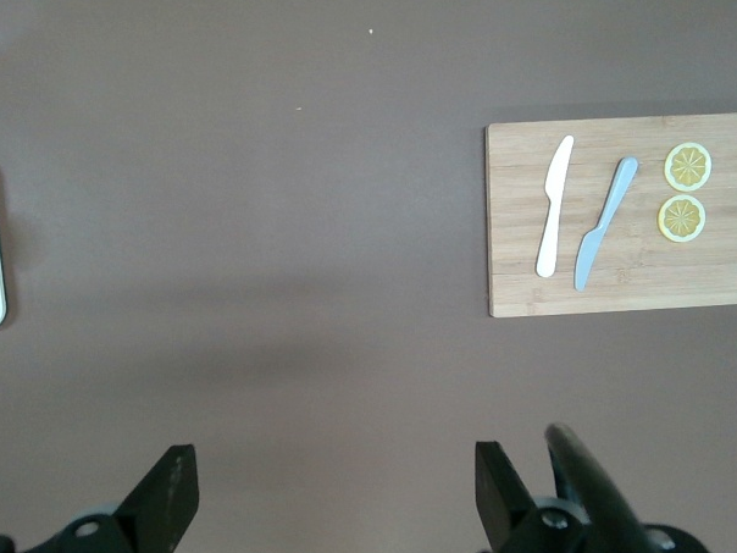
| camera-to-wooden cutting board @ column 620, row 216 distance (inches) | 22.6 |
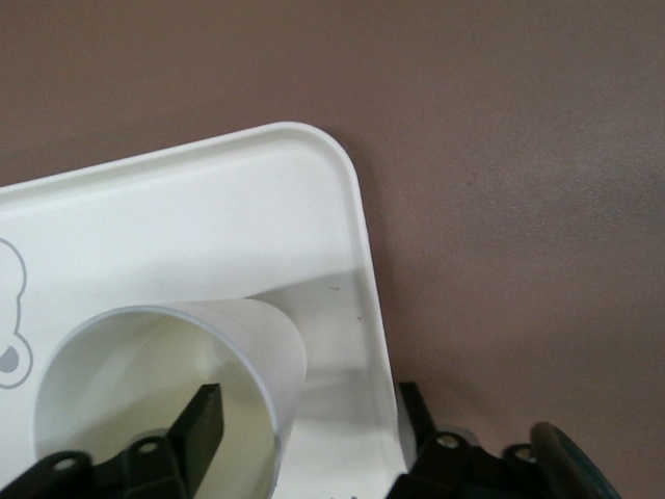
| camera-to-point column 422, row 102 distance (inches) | 7.1 |
